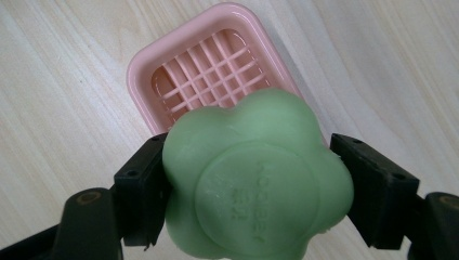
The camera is 17 centimeters above the table.
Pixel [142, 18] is 0 centimeters above the table.
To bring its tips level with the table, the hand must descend 5 centimeters.
